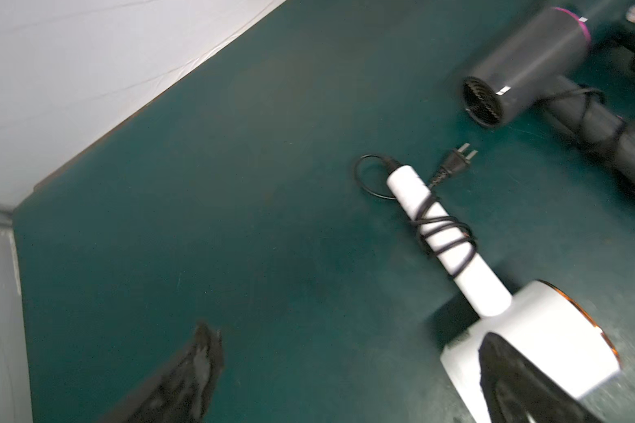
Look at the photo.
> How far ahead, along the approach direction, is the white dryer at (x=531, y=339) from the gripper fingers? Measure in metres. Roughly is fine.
0.09 m
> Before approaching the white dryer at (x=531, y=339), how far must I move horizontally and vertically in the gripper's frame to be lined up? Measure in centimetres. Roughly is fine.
right 15 cm, then down 11 cm
